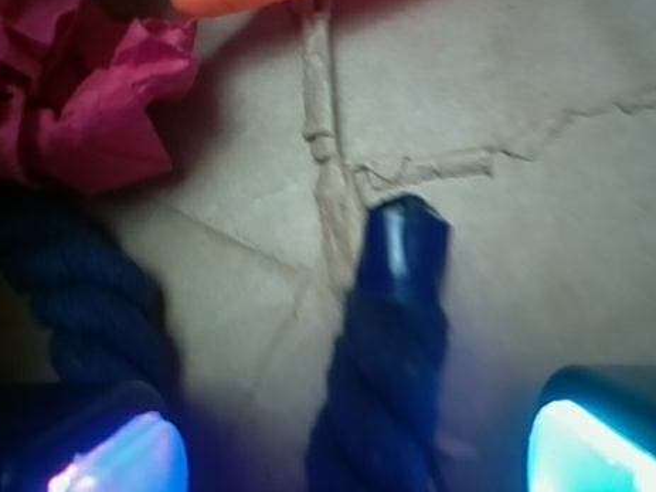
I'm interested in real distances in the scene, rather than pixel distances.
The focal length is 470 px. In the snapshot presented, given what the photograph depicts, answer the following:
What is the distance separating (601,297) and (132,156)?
84mm

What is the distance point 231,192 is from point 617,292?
7.3 cm

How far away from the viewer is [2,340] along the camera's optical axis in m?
0.09

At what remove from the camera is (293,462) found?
8.2cm

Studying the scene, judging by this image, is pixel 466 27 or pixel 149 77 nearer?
pixel 149 77

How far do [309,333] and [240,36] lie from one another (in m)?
0.06

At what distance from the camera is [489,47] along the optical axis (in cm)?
8.9

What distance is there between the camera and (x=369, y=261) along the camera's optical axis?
67 millimetres

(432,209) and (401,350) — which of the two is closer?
(401,350)

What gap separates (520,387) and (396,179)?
43 mm

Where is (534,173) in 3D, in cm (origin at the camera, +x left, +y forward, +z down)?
(-3.8, 8.5, -1.3)

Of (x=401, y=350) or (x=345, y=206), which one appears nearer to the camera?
(x=401, y=350)

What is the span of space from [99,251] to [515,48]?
0.280 ft

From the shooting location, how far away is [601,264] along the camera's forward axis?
0.269 feet

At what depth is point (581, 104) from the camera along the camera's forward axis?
3.38 inches

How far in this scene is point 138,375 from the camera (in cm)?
7.7

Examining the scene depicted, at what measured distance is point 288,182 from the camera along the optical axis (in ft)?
0.29

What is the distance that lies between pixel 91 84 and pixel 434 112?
58 mm

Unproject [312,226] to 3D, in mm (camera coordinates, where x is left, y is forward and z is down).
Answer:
(3, 86, -4)

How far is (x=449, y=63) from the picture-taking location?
89 mm

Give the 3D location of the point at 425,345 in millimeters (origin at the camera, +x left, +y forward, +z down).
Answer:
(-13, 62, 13)
